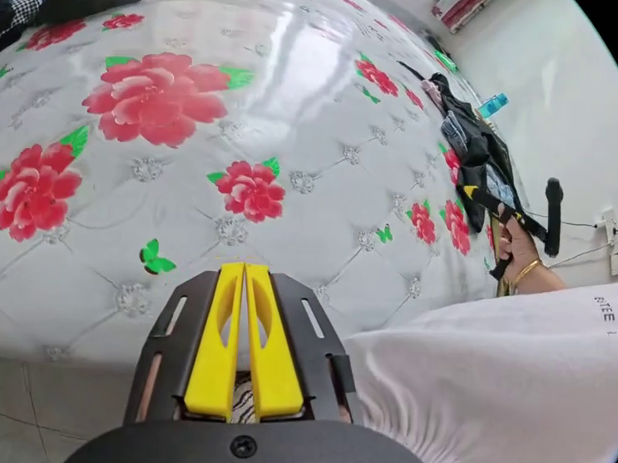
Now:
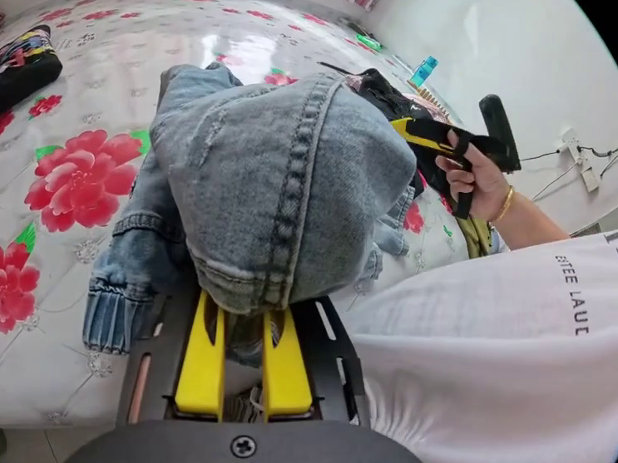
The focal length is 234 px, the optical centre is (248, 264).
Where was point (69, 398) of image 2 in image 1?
[79, 334]
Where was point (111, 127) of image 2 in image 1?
[197, 56]
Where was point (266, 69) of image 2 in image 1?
[353, 52]
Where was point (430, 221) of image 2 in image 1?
[475, 248]
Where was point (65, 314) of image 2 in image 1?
[102, 233]
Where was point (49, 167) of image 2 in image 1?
[119, 76]
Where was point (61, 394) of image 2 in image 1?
[71, 327]
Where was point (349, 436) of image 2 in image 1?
on the gripper
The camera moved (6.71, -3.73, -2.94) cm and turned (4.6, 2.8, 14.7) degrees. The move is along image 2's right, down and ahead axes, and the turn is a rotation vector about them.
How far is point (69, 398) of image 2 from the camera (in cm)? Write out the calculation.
Match in image 1: (79, 334)
Lens distortion: too large to triangulate
Depth by eye ≈ 20.6 cm
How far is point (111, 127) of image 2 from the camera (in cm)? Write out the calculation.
Match in image 1: (197, 56)
Lens distortion: too large to triangulate
Depth by eye ≈ 33.6 cm
